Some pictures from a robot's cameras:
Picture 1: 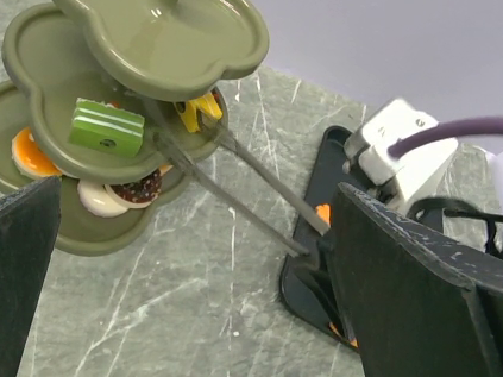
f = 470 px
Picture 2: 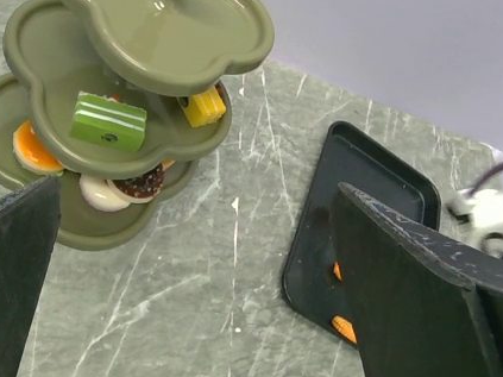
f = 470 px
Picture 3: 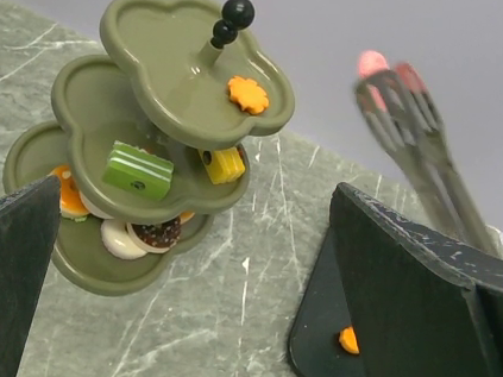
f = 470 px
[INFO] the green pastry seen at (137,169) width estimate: 1.6 in
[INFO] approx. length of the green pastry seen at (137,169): 2.6 in
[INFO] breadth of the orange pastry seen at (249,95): 1.8 in
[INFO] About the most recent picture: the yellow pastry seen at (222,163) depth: 20.5 in
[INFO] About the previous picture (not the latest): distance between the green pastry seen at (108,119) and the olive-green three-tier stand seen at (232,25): 5.5 in
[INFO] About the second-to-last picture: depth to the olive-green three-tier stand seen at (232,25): 16.7 in
